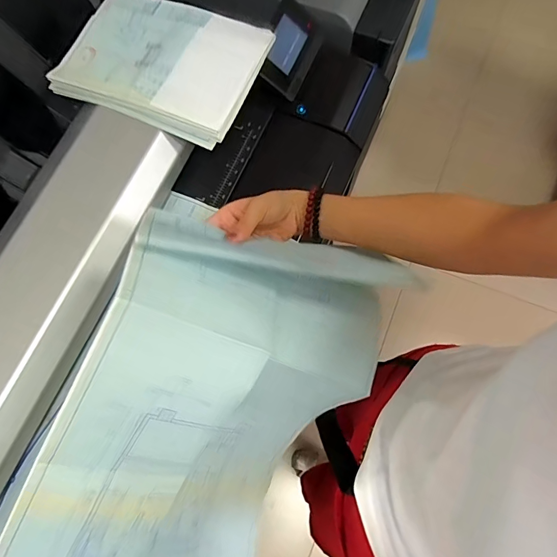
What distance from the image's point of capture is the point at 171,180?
2.128 ft

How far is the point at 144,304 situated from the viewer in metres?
0.314

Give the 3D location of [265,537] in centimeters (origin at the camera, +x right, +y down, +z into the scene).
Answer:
(-4.5, 86.9, 127.6)

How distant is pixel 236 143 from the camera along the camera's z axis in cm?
70.1

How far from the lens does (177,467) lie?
15.68 inches

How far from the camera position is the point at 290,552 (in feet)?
4.176

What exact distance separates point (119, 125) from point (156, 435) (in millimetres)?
546

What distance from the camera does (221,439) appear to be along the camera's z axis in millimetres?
448

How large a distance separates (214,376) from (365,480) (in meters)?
0.193

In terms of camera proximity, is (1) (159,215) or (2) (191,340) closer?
(2) (191,340)

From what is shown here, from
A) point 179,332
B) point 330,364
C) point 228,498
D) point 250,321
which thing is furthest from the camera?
point 228,498

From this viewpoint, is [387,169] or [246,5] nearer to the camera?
[246,5]

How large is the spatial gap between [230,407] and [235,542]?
0.807ft

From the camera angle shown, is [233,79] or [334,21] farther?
[334,21]

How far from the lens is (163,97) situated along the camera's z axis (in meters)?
0.610

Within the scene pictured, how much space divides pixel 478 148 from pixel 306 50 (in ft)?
4.855

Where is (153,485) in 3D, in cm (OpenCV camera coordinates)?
(-13.1, 21.7, 39.9)

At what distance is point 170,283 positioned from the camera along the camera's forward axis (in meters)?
0.335

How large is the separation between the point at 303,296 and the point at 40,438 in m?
0.444

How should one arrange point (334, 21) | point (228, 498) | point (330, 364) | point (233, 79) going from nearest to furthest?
point (330, 364), point (228, 498), point (233, 79), point (334, 21)

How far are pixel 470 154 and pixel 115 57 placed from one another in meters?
1.742

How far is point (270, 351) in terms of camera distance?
14.70 inches

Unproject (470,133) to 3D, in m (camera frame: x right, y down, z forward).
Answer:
(0.863, -0.648, 1.864)
